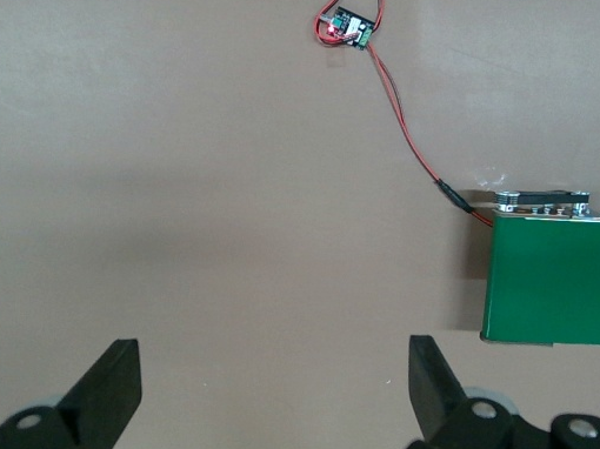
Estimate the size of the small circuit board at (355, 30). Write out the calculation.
Physical size ≈ 4.9 cm
Opposite edges: (332, 19), (369, 37)
Size in the image = √((369 − 332)² + (37 − 19)²) = 41 px
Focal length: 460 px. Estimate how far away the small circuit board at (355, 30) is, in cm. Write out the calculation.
Distance = focal length × physical size ÷ size in the image = 460 × 4.9 ÷ 41 = 55.0 cm
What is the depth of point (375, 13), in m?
0.547
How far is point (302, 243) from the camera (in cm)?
59.1
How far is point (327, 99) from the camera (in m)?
0.564
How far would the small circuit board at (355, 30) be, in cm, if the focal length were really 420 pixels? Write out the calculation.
Distance = focal length × physical size ÷ size in the image = 420 × 4.9 ÷ 41 = 50.2 cm
